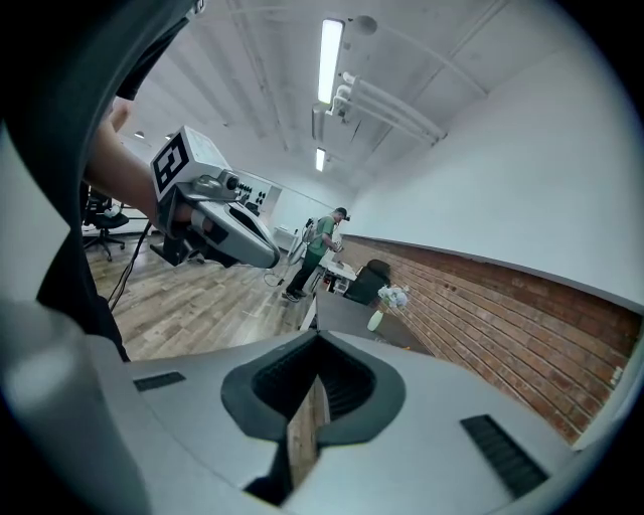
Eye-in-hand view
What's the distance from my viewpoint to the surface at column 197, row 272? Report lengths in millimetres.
1745mm.
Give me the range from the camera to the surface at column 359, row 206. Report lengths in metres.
3.923m.
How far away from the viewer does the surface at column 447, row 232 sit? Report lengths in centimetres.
93.3cm.
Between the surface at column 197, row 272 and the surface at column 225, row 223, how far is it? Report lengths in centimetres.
227.7cm.
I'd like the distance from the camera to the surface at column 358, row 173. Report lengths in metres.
3.834m.
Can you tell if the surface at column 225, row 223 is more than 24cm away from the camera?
No.
